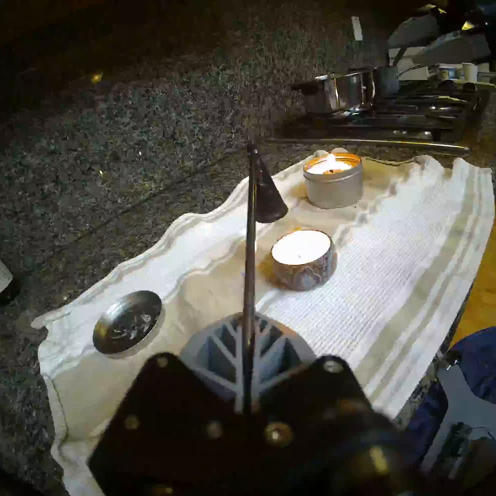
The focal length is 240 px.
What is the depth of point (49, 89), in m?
0.383
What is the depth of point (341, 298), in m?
0.210
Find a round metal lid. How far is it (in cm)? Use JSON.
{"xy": [123, 329], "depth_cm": 24.7}
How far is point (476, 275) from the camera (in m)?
0.186
